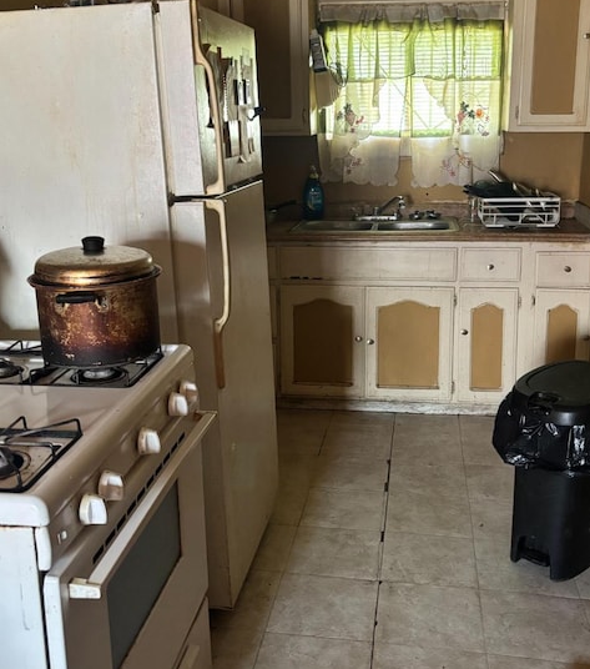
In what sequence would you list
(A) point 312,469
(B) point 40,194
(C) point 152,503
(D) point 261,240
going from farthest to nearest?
1. (A) point 312,469
2. (D) point 261,240
3. (B) point 40,194
4. (C) point 152,503

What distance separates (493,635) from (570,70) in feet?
8.49

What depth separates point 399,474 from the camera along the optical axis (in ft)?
10.4

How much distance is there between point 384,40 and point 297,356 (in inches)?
63.9

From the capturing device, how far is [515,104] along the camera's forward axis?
144 inches

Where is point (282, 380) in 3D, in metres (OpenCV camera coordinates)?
(-0.06, 0.23, 3.89)

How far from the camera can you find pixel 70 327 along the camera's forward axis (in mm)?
1575

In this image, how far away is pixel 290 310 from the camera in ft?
12.4

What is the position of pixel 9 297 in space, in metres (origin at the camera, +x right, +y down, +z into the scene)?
(-0.74, -0.09, 2.05)

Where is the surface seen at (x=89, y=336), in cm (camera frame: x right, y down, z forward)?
(-41, 0, 158)

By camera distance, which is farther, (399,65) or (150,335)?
(399,65)

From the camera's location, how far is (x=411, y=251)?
3618mm

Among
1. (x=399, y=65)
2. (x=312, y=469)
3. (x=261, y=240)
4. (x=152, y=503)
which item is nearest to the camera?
(x=152, y=503)

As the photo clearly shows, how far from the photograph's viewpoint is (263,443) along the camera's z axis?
258 centimetres

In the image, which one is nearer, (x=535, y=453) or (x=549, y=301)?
(x=535, y=453)

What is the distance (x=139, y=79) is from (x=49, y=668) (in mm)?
1324

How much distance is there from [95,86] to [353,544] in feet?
5.47

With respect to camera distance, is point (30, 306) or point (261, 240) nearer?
point (30, 306)

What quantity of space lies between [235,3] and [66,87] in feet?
6.79

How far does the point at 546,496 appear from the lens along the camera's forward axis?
2353 millimetres

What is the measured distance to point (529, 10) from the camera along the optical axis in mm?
3544

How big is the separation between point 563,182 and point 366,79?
113 cm

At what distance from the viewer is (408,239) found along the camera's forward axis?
360 centimetres
